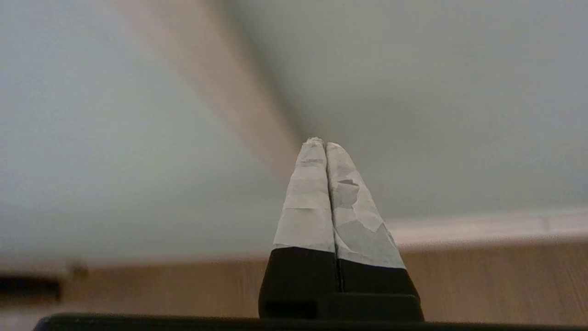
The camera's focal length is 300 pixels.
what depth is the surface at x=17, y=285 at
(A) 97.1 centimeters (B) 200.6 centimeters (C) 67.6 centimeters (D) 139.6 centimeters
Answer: (A)
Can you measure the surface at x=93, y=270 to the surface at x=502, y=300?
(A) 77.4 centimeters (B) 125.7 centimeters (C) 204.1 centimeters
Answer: (B)
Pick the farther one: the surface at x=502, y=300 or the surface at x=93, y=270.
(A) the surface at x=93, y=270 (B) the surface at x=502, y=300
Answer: (A)
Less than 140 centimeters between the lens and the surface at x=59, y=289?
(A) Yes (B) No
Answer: (A)
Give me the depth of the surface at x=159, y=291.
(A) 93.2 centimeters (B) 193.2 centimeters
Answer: (A)
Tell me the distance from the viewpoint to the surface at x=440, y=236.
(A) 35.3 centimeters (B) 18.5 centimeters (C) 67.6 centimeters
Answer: (C)
